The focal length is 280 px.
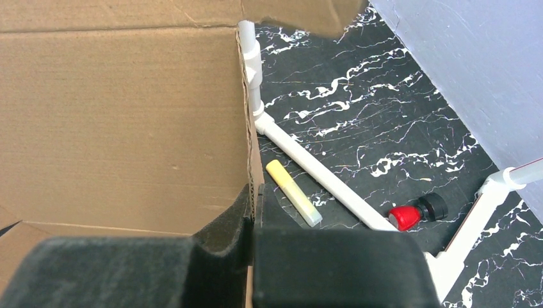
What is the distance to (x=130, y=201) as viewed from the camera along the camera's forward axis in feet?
0.70

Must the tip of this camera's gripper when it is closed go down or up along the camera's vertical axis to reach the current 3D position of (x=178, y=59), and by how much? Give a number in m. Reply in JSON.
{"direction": "up", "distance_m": 0.060}

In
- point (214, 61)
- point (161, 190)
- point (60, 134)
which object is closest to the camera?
point (214, 61)

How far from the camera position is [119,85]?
0.445 ft

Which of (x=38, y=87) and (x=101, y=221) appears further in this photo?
(x=101, y=221)

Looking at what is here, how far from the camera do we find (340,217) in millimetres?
429

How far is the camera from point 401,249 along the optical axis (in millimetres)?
33

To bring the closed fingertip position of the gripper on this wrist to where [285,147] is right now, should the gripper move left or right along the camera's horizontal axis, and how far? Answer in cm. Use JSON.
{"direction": "right", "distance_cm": 2.9}

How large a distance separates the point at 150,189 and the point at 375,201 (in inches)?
13.77

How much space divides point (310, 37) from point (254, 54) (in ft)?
0.92

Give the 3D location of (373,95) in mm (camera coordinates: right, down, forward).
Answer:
(186, -111, 507)

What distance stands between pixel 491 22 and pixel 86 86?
50.6cm

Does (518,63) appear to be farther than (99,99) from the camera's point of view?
Yes

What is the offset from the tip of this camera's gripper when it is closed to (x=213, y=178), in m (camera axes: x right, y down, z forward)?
(-0.030, -0.004, 0.031)

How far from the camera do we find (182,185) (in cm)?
19.0

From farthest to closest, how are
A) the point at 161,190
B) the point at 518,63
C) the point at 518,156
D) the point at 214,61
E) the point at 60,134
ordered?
the point at 518,156
the point at 518,63
the point at 161,190
the point at 60,134
the point at 214,61

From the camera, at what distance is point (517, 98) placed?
400 millimetres

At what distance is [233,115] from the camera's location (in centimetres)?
13.9

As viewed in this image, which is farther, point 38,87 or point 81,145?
point 81,145

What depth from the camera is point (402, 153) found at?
18.42 inches

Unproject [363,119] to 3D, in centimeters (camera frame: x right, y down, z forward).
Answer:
(16.1, -6.7, 49.0)

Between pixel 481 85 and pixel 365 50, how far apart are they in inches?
8.12

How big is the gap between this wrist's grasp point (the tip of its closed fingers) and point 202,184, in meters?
0.05

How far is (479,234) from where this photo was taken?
1.307 feet

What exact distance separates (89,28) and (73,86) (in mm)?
38

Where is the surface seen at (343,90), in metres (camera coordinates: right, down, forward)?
(0.131, -0.121, 0.510)
